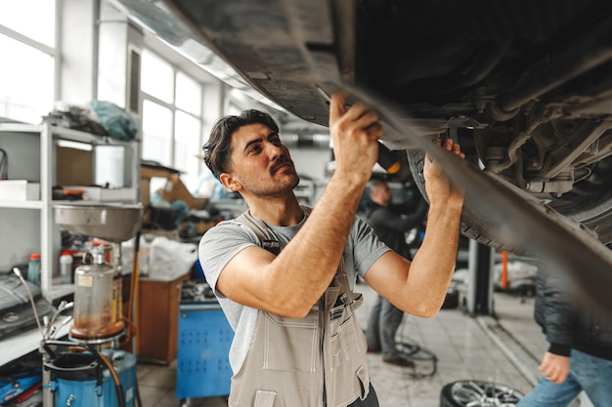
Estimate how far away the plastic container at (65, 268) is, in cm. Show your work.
Endpoints: (66, 250), (66, 283)
Real size ~ 19.4 cm
Size in pixels = 283 - 250 = 33 px
Focal length ~ 400 px
Depth = focal length * real size / size in pixels = 400 * 19.4 / 33 = 235.2 cm
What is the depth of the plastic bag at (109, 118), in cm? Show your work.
Endpoints: (97, 100), (128, 141)
Real size ~ 32.6 cm
Size in pixels = sqrt((128 - 97)**2 + (141 - 100)**2) = 51 px
Depth = focal length * real size / size in pixels = 400 * 32.6 / 51 = 255.7 cm
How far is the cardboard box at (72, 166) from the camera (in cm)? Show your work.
Endpoints: (74, 148), (74, 185)
Real size ~ 25.0 cm
Size in pixels = 185 - 148 = 37 px
Depth = focal length * real size / size in pixels = 400 * 25.0 / 37 = 270.3 cm
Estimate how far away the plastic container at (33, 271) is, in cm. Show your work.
Endpoints: (34, 252), (34, 284)
Real size ~ 16.5 cm
Size in pixels = 284 - 252 = 32 px
Depth = focal length * real size / size in pixels = 400 * 16.5 / 32 = 206.2 cm
